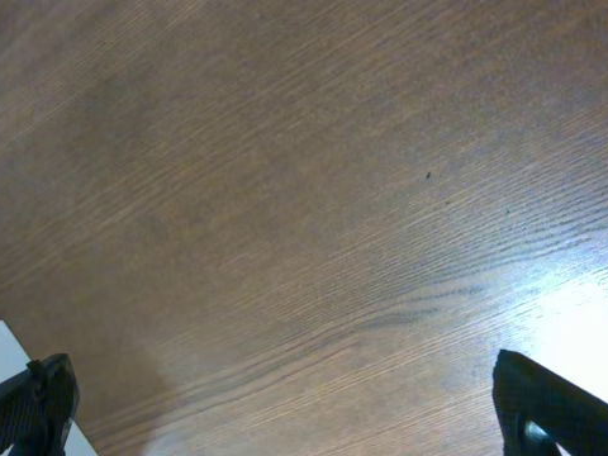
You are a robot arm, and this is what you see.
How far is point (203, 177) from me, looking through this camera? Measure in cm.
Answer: Depth: 31.0 cm.
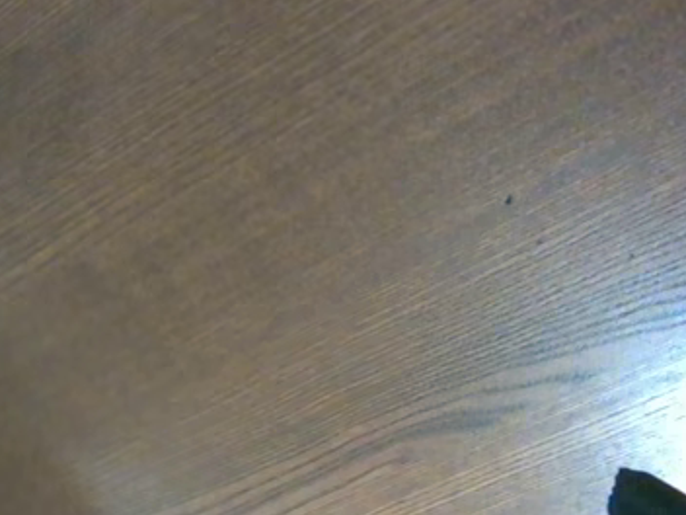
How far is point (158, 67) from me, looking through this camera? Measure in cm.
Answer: Depth: 30.1 cm.
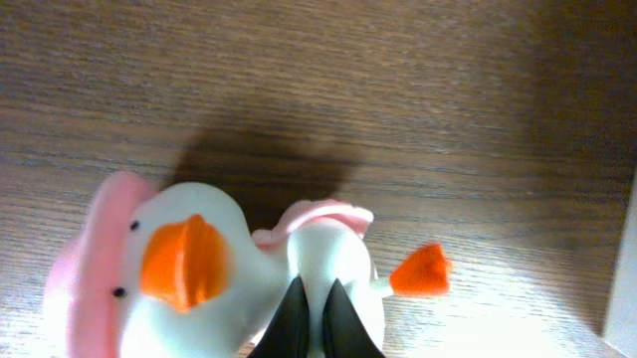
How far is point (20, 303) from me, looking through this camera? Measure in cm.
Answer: Depth: 12.5 cm.
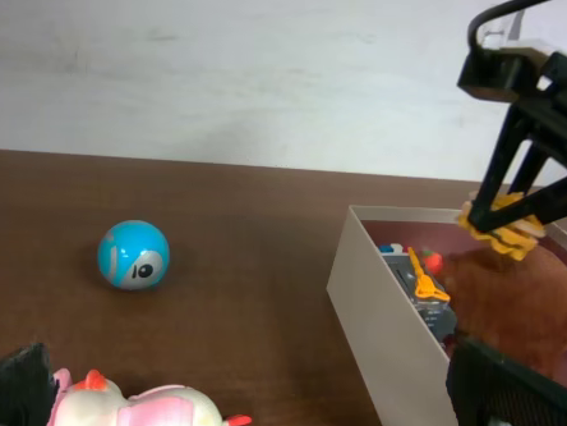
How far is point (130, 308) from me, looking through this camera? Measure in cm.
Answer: Depth: 33.5 cm.
